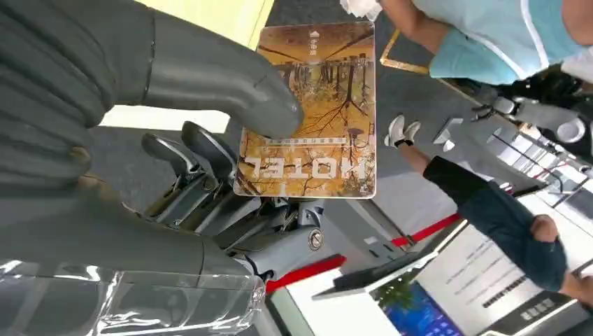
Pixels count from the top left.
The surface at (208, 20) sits 1.5 feet from the camera.
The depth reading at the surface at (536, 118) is 5.0 feet.
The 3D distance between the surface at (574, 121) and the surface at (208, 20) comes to 5.7 feet.
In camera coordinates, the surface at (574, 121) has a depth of 4.6 feet.
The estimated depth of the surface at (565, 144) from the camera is 4.8 feet.
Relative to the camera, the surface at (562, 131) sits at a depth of 4.7 feet.
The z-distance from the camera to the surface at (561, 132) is 4.7 feet.
